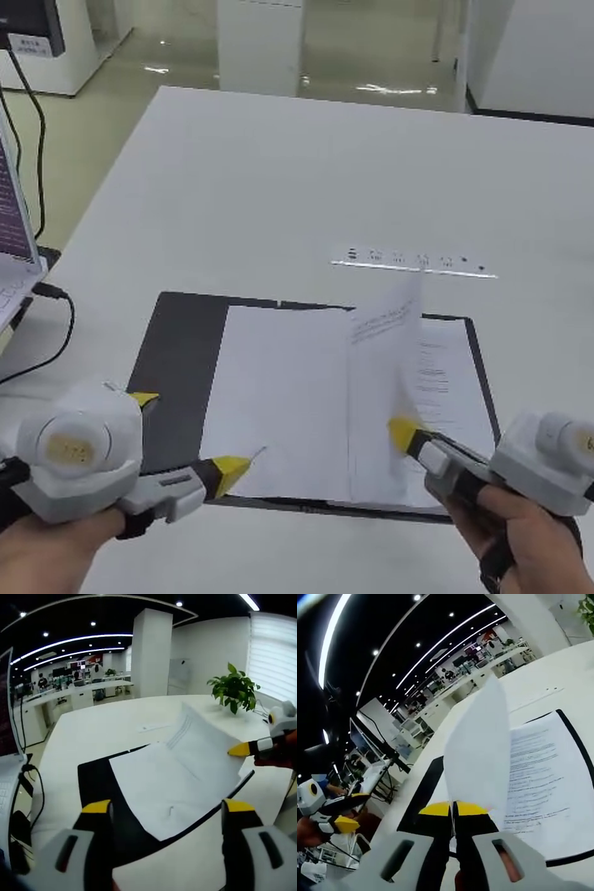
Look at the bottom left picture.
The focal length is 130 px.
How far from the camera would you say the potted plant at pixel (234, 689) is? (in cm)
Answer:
Close to 70.4 cm.
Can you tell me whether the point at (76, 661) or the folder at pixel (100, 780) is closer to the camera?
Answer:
The folder at pixel (100, 780) is closer.
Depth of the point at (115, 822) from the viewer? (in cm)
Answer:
It's roughly 23.3 cm from the lens.
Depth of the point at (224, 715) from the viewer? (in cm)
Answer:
Its depth is about 79.8 cm.
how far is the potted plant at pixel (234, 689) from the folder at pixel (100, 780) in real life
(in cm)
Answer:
93.2 cm
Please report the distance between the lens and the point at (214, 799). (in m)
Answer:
The camera is 0.256 m from the point at (214, 799).
